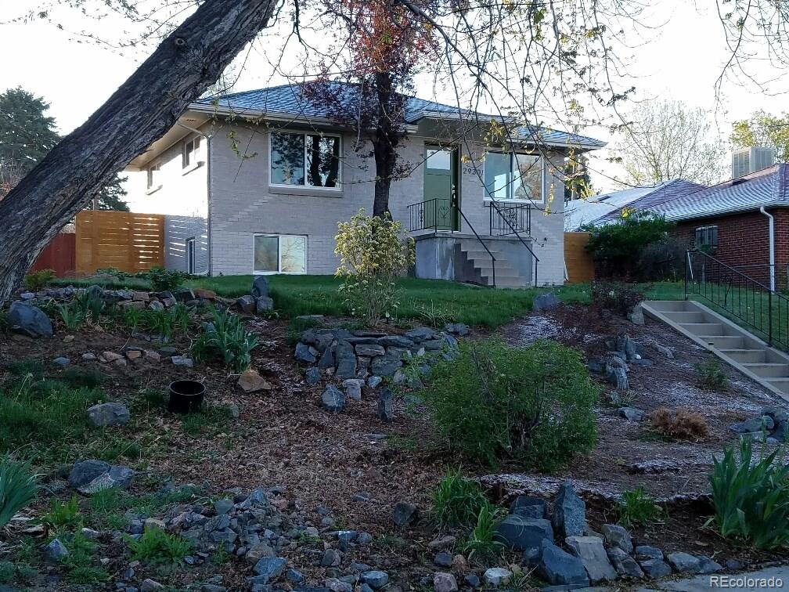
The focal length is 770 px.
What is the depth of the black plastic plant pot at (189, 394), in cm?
719.9
